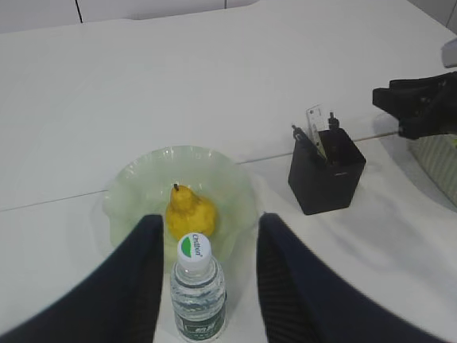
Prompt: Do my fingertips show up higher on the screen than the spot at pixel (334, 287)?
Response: Yes

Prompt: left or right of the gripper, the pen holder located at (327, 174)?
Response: Right

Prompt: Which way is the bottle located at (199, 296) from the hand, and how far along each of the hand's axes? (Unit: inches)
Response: Left 0.3 inches, down 8.1 inches and forward 7.9 inches

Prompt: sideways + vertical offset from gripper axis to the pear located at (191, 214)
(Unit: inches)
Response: Left 0.8 inches and down 8.3 inches

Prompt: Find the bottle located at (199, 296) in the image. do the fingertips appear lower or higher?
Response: Higher

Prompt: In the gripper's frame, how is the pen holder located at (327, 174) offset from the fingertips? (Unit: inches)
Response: Right 6.4 inches, down 6.4 inches and forward 14.9 inches

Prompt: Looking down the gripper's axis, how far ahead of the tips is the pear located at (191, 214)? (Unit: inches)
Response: 13.9 inches

